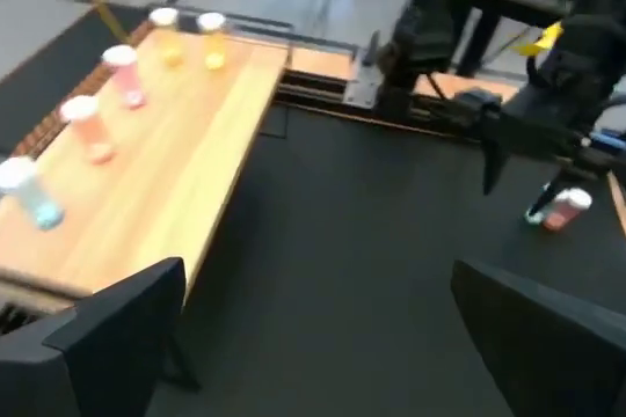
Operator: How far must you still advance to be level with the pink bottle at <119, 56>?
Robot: Measured along the approach axis, the fingertips are short of the pink bottle at <119, 56> by 30.7 centimeters.
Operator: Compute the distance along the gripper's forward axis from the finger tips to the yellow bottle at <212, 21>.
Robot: The approach-axis offset between the TCP and the yellow bottle at <212, 21> is 37.8 centimeters.
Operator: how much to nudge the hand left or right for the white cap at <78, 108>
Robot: Centering the tool tip on the white cap at <78, 108> calls for a sideways translation of 18.7 centimeters left.
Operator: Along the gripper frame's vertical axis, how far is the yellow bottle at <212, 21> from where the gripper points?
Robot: In the gripper frame, the vertical correction needed to align with the yellow bottle at <212, 21> is 11.5 centimeters up.
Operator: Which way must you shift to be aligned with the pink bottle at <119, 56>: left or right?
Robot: To grasp the pink bottle at <119, 56>, the jaws have to slide left.
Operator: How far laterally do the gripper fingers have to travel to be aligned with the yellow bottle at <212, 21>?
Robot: The TCP must translate sideways to align with the yellow bottle at <212, 21>, by 9.0 centimeters left.
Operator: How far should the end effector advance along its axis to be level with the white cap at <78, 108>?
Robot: Looking down the gripper's axis, the fingertips are behind the white cap at <78, 108> by 23.8 centimeters.
